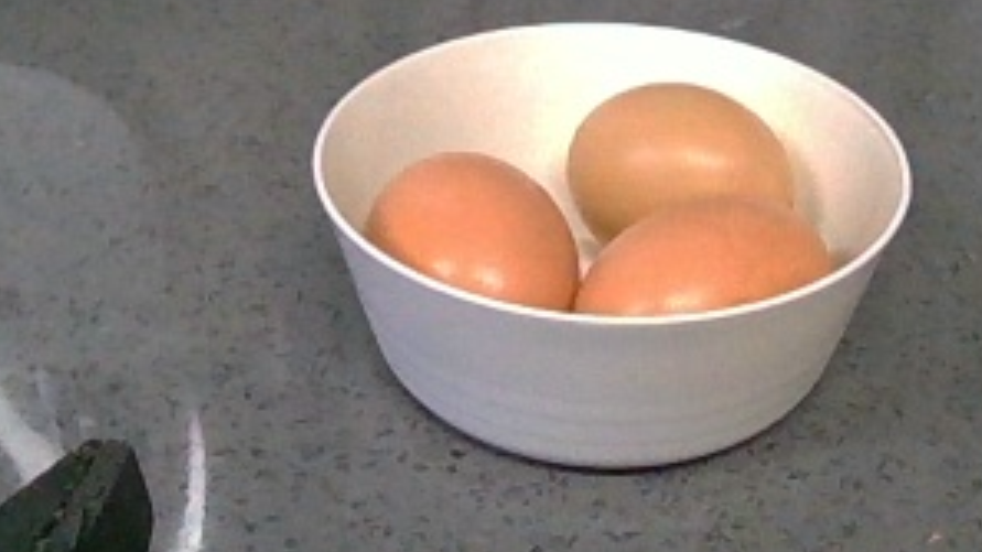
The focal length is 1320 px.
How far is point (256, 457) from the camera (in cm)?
25.7
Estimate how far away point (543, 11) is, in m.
0.455
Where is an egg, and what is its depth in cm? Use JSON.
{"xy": [464, 219], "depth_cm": 25.6}
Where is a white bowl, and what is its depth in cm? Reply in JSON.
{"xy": [567, 388], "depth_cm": 23.3}
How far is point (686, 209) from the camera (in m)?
0.256
